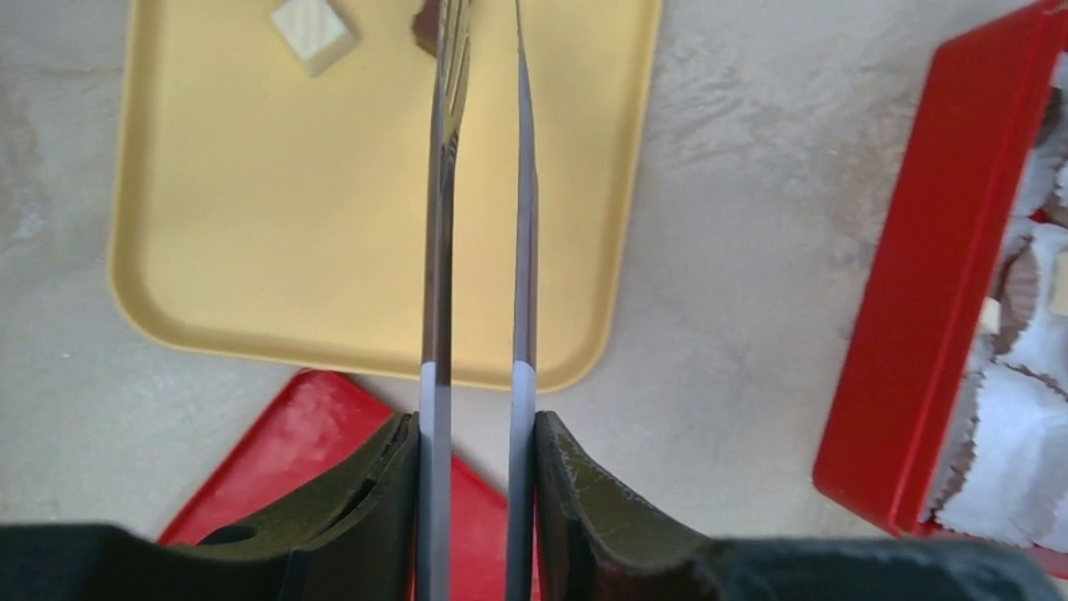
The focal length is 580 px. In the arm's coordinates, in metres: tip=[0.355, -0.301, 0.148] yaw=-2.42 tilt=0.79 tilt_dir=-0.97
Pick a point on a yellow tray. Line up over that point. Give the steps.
Yellow tray: at (269, 246)
Where the gripper would land: (460, 365)
Error right in the image ~ -0.086 m
Error up in the image ~ 0.055 m
Image right, in the arm's axes = (cos(yaw), sin(yaw)) = (cos(-2.42), sin(-2.42)) = (-0.751, -0.661)
Image up, in the arm's axes = (-sin(yaw), cos(yaw)) = (0.661, -0.751)
Move = error right * image right + error up * image up = -0.086 * (-0.751, -0.661) + 0.055 * (0.661, -0.751) = (0.101, 0.016) m
New position = tip + move = (0.355, -0.301) + (0.101, 0.016) = (0.456, -0.285) m
Length of the move = sqrt(0.101**2 + 0.016**2) = 0.102 m
Already lined up (within 0.02 m)? 0.102 >= 0.02, so no
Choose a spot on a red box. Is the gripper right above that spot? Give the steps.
Red box: at (987, 93)
Where the gripper would land: (460, 365)
Error right in the image ~ 0.233 m
Error up in the image ~ 0.125 m
Image right, in the arm's axes = (cos(yaw), sin(yaw)) = (cos(-2.42), sin(-2.42)) = (-0.751, -0.661)
Image up, in the arm's axes = (-sin(yaw), cos(yaw)) = (0.661, -0.751)
Move = error right * image right + error up * image up = 0.233 * (-0.751, -0.661) + 0.125 * (0.661, -0.751) = (-0.092, -0.248) m
New position = tip + move = (0.355, -0.301) + (-0.092, -0.248) = (0.263, -0.549) m
Length of the move = sqrt((-0.092)**2 + (-0.248)**2) = 0.265 m
Lined up (within 0.02 m)? 0.265 >= 0.02, so no
